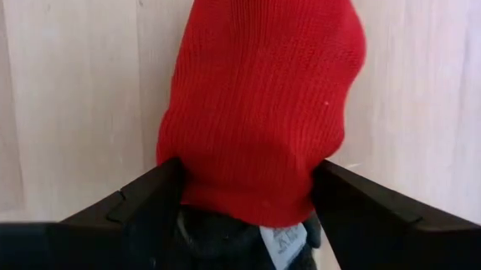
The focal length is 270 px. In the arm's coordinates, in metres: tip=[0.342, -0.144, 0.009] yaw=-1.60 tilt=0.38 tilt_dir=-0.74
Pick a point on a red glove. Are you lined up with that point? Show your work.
Red glove: pixel (262, 94)
Spot straight below the gripper: (243, 167)
Gap right in the picture ≈ -0.003 m
Gap up in the picture ≈ 0.028 m
Picture right, in the arm's axes = (cos(yaw), sin(yaw)) = (cos(-1.60), sin(-1.60)) = (-0.029, -1.000)
Picture up, in the arm's axes = (-sin(yaw), cos(yaw)) = (1.000, -0.029)
Move = gap right × picture right + gap up × picture up = -0.003 × (-0.029, -1.000) + 0.028 × (1.000, -0.029) = (0.028, 0.002) m
Goal = tip + move = (0.342, -0.144) + (0.028, 0.002) = (0.370, -0.142) m
Distance to move = √(0.028² + 0.002²) = 0.028 m
Lined up (within 0.02 m)? 0.028 ≥ 0.02, so no
